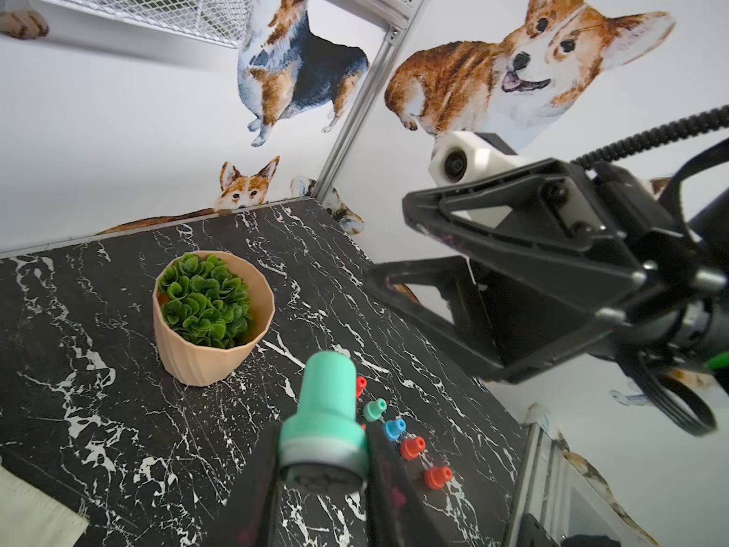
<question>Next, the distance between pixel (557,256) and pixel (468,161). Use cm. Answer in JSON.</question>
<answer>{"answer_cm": 10.8}</answer>
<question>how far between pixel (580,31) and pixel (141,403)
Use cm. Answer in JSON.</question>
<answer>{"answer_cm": 79.2}</answer>
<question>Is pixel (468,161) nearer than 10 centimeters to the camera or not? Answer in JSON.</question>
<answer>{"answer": false}</answer>
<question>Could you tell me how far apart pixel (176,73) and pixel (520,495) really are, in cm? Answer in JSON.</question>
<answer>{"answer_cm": 82.7}</answer>
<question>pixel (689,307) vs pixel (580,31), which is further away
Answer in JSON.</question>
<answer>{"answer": "pixel (580,31)"}</answer>
